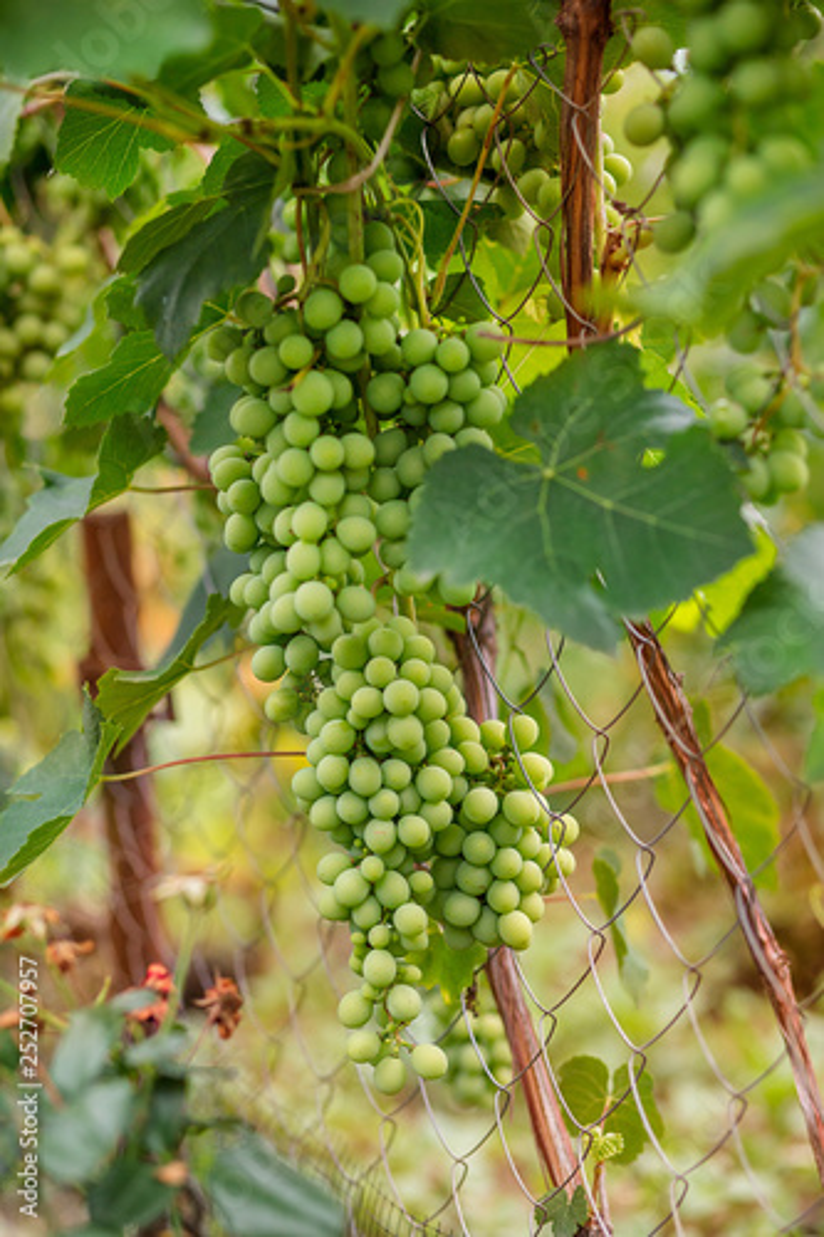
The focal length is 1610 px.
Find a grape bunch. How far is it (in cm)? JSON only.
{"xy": [364, 666], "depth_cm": 51.7}
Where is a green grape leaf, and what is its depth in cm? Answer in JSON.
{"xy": [585, 503], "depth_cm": 46.1}
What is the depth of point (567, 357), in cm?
48.4
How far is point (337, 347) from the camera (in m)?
0.49
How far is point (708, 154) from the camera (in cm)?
42.3
